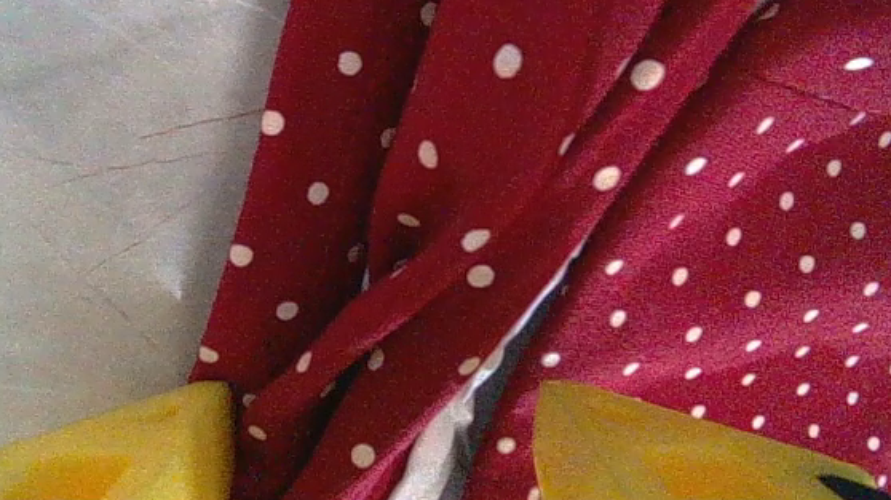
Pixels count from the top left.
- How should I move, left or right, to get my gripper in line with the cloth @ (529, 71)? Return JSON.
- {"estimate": "right"}
